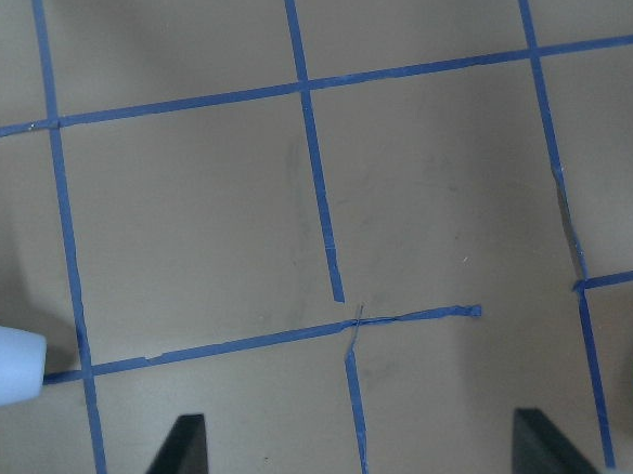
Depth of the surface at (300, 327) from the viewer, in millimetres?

It's roughly 482 millimetres from the lens.

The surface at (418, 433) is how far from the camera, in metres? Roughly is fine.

0.48 metres from the camera.

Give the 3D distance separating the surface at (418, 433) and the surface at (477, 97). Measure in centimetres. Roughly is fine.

34 centimetres

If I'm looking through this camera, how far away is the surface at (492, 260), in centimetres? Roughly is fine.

About 50 centimetres from the camera.

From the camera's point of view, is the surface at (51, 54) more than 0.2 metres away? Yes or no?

yes

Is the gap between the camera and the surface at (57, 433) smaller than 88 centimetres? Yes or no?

yes

